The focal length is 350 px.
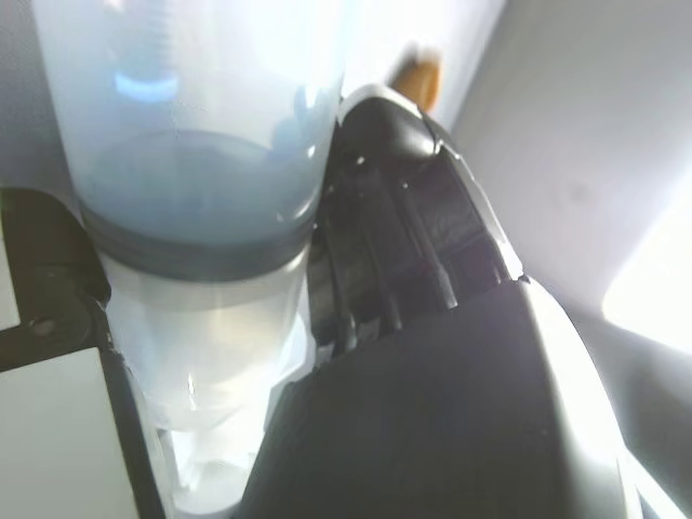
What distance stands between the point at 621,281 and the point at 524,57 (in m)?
0.377

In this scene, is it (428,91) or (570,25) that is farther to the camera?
(570,25)

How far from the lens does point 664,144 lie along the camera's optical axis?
17.34 inches

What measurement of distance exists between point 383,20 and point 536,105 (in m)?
0.364

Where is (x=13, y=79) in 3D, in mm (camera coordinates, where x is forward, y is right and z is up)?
(89, -93, 50)

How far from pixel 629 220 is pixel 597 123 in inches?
6.06

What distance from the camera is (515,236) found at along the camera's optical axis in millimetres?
588

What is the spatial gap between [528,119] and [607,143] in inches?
4.20

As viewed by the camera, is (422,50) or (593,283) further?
(593,283)

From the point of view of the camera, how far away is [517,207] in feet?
1.828

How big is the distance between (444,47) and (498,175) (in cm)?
29.5

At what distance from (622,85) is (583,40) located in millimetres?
74

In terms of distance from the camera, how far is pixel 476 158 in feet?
1.778

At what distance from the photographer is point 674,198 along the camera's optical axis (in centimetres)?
47.1

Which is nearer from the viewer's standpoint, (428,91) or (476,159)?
(428,91)

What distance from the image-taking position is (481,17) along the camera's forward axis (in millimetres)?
319

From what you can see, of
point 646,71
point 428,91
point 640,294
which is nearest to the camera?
point 428,91

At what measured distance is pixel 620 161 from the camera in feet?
1.546

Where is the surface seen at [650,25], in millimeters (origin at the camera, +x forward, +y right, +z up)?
(379, 317, 272)

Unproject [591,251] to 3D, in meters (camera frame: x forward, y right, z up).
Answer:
(0.552, 0.355, 0.028)

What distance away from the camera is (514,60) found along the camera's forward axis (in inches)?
17.78

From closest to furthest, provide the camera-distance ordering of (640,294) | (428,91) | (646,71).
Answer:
1. (428,91)
2. (646,71)
3. (640,294)

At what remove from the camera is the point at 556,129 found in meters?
0.479
